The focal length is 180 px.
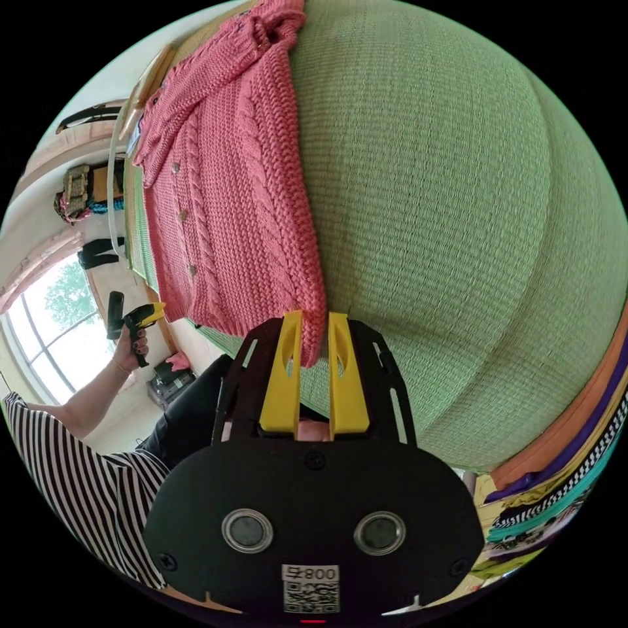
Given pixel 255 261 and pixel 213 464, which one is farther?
pixel 255 261

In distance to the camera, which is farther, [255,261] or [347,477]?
[255,261]

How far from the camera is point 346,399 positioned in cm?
7.0

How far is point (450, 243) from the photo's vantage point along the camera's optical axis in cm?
8.1

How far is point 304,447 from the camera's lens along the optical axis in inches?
1.89

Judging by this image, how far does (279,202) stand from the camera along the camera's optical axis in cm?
10.7

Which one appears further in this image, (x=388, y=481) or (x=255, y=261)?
(x=255, y=261)

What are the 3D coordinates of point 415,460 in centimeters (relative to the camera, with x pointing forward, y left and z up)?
(4.3, -3.1, -4.4)

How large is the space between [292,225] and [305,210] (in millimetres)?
14

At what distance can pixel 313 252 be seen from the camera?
12.0 centimetres

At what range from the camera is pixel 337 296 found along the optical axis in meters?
0.134

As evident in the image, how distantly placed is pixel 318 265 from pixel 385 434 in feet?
0.351

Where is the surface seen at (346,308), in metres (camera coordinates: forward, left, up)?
(0.135, -0.021, 0.009)

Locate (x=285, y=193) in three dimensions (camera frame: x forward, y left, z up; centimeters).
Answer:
(10.3, 2.1, 8.3)

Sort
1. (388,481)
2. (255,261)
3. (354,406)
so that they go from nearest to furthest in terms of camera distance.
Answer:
1. (388,481)
2. (354,406)
3. (255,261)

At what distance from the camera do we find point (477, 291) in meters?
0.083

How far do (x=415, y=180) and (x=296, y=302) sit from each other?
0.373 ft

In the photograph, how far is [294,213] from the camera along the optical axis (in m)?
0.109

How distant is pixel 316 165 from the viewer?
9.6cm

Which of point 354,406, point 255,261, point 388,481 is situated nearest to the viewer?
point 388,481

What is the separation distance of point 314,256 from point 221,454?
11.9 centimetres

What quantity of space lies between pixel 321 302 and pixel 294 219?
0.061 meters

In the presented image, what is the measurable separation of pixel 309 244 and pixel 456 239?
91 mm
